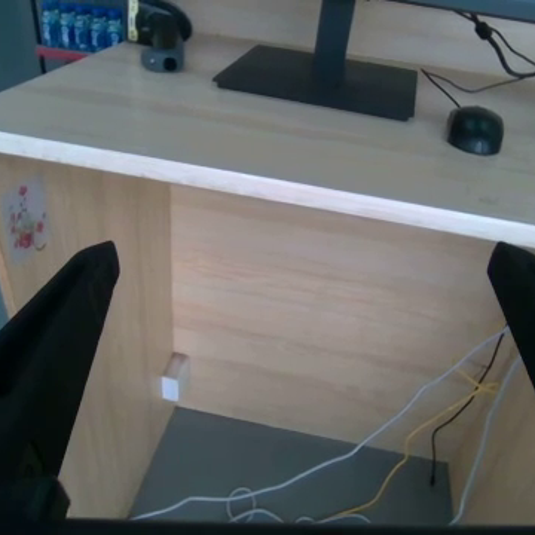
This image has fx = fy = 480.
If a laser pointer held at the black mouse put its dot on the handheld barcode scanner, in which direction across the image was it shining, right or left?
Answer: Left
To put the black mouse at the image centre by turning the camera, should the camera turn left or right?
Answer: Right
Which border of the image, right or left, is farther from the handheld barcode scanner?
Answer: Right
If you convert top-origin pixel y to y-up coordinates using y' = height - y, which has the larger y', the black mouse or the handheld barcode scanner?
Answer: The handheld barcode scanner
